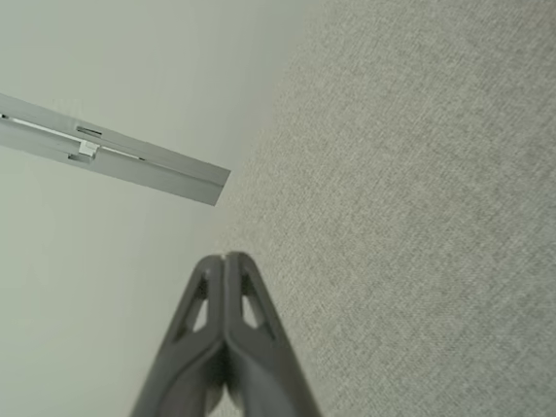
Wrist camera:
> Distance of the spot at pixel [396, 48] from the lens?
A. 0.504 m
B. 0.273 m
B.
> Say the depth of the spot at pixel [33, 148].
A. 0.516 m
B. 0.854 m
A.
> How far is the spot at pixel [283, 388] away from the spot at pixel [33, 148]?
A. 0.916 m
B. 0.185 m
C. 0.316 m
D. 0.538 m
D.
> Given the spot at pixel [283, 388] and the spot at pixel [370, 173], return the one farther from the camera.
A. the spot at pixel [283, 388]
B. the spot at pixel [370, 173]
B.
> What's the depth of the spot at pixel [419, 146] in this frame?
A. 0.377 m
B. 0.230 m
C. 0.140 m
B.
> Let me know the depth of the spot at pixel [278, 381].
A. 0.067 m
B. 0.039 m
A.
